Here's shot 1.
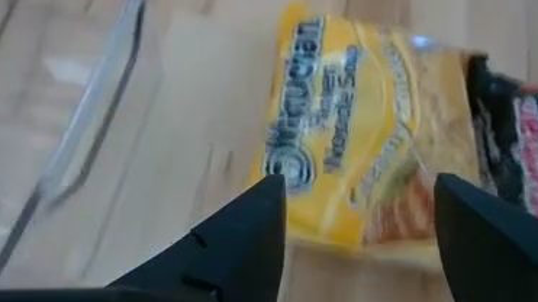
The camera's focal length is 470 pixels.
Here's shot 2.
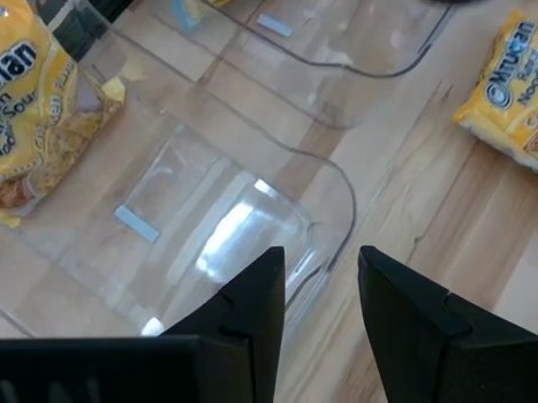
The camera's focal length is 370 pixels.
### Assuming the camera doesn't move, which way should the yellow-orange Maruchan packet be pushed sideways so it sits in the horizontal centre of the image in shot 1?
Left.

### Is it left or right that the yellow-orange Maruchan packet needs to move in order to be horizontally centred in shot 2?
Right.

